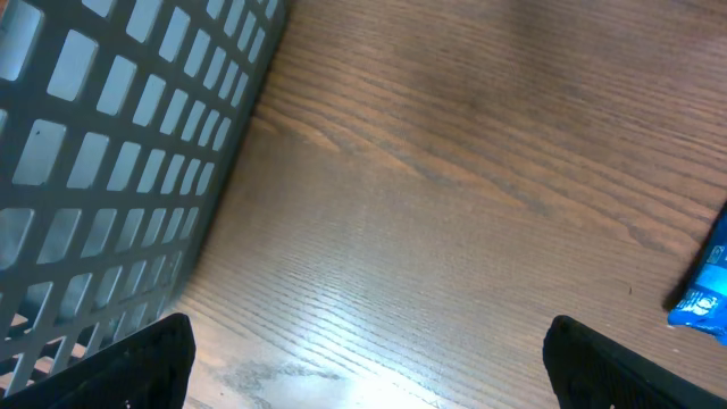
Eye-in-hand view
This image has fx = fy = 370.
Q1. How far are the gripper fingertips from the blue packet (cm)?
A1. 30 cm

